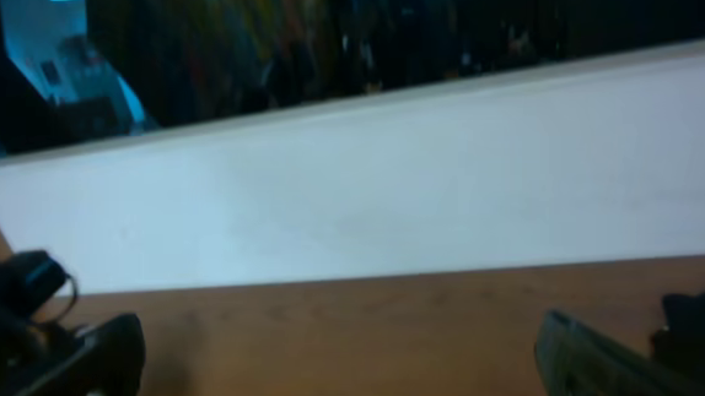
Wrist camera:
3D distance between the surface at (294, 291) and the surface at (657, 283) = 68.5 centimeters
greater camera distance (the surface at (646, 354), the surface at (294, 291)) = the surface at (294, 291)
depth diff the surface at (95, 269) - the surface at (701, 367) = 47.0 centimeters
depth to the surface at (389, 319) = 74.6 centimeters
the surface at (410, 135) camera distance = 74.1 centimeters
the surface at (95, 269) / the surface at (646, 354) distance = 115.3 centimeters
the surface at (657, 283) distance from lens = 71.1 centimeters
